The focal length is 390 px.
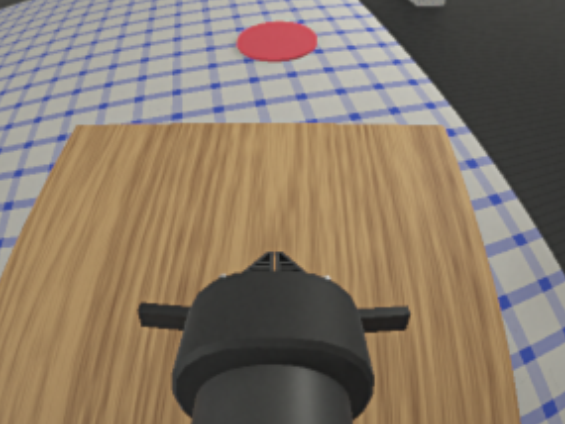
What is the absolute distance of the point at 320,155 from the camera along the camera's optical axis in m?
0.32

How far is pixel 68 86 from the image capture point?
0.40 meters

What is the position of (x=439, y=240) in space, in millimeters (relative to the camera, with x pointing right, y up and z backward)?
(111, -23, -267)

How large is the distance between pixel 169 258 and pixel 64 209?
109mm

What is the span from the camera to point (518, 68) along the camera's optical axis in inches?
61.85

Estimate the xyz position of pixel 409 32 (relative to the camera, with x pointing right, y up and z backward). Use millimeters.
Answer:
(647, 879, -1757)

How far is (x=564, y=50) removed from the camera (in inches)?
67.05

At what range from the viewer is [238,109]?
0.36 meters

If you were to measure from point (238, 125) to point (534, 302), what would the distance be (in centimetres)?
28.1

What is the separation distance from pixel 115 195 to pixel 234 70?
193 millimetres

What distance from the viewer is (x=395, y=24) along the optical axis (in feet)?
5.93

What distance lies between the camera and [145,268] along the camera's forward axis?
260 millimetres

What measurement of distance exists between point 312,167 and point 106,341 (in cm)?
20.1

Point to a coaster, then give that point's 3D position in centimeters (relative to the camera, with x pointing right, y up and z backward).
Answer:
(276, 42), at (-0.6, 19.7, -42.9)

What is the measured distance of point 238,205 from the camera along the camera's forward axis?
292mm
